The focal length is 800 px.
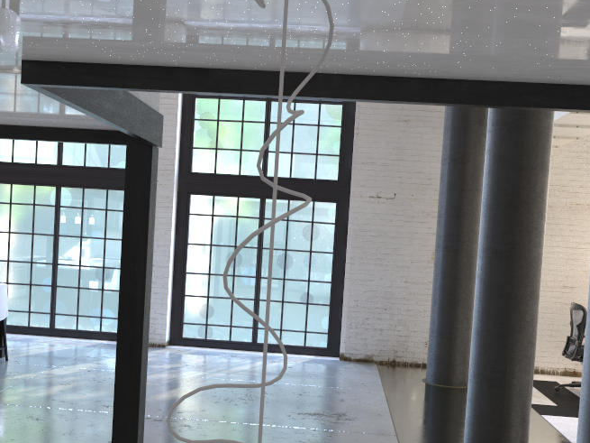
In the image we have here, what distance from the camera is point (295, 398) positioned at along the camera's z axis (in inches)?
327

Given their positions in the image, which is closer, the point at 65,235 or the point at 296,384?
the point at 296,384

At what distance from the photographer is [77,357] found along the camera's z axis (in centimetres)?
992

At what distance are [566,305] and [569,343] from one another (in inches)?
50.8

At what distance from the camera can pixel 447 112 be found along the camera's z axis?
9814 millimetres

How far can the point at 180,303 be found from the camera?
11.5 meters

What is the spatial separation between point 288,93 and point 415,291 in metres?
8.53

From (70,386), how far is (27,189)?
446 cm

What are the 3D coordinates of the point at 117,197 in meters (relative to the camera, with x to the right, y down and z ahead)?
(-2.59, -0.35, 11.62)

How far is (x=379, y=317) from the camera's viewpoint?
11062 mm

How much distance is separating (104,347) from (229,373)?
2250mm

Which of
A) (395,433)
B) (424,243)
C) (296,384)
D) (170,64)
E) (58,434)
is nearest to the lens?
(170,64)

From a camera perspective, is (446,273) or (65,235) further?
(65,235)

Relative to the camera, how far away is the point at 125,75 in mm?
2832

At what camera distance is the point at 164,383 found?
862 centimetres

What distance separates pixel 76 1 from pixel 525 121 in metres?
5.08

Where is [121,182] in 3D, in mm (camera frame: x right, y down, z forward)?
(-2517, -558, 11560)

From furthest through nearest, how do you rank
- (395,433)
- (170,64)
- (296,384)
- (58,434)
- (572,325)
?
(572,325) → (296,384) → (395,433) → (58,434) → (170,64)

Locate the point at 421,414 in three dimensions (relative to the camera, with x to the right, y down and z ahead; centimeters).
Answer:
(126, 193, 791)

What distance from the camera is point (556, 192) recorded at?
35.9 ft

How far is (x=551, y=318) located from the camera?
1092 centimetres

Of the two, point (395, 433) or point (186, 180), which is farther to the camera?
point (186, 180)

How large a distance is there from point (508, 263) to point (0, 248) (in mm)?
7997
